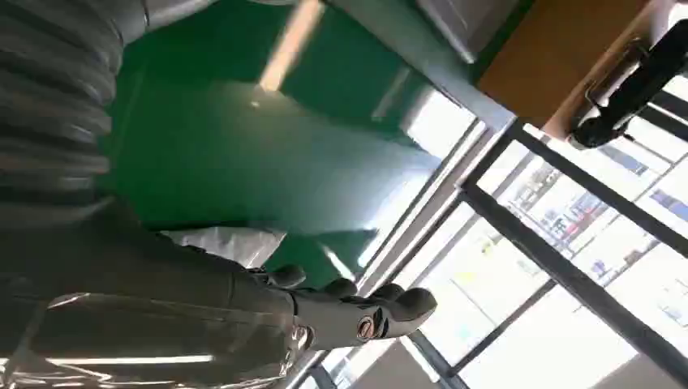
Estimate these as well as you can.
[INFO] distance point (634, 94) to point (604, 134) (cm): 7.1
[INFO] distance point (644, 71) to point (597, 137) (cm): 11.3
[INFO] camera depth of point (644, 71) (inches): 21.0
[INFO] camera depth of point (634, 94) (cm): 53.5
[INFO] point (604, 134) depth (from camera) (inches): 21.8
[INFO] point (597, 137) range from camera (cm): 56.0
